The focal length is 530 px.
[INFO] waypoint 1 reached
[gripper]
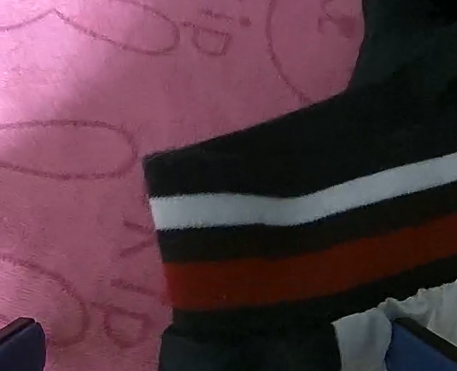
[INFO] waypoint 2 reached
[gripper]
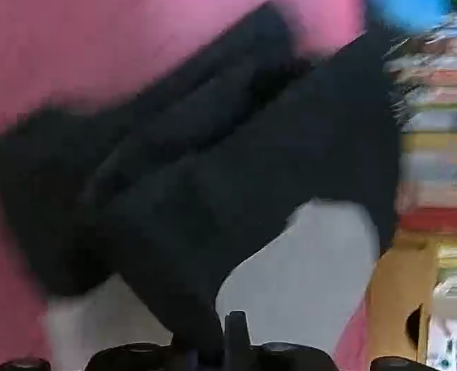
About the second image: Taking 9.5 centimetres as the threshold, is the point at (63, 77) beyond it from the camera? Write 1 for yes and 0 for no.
1
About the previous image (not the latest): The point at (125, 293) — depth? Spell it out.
sixteen centimetres
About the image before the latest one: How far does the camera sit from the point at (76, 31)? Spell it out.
eighteen centimetres
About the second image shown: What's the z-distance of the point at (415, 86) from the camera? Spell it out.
fifty-four centimetres
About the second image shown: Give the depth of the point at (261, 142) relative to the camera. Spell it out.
twenty-two centimetres
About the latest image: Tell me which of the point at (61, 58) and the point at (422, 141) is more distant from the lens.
the point at (422, 141)
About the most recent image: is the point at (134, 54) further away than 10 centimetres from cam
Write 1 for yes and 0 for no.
1
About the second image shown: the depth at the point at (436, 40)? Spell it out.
fifty-one centimetres
